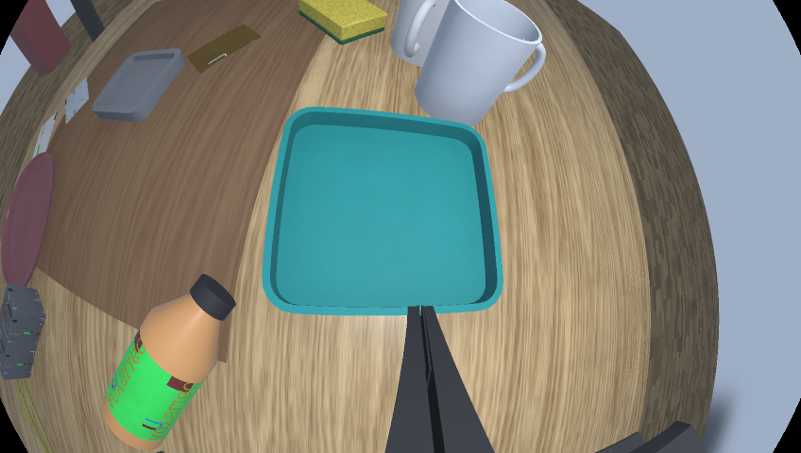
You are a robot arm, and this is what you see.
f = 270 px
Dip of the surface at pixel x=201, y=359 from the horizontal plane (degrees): 66
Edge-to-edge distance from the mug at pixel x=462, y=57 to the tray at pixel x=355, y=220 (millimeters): 12
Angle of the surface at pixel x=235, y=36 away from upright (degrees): 90
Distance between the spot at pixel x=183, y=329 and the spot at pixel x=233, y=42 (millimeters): 313
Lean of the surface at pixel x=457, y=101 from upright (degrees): 0
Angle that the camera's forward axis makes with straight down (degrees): 21
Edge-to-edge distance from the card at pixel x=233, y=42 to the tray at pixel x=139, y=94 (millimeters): 4
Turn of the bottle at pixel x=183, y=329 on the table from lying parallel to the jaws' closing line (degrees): 53
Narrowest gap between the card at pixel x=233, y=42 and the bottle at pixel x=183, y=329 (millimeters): 235
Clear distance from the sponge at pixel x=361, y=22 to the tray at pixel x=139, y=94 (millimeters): 159
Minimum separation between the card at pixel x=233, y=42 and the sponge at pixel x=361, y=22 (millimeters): 64
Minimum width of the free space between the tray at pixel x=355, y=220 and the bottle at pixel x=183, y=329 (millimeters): 22
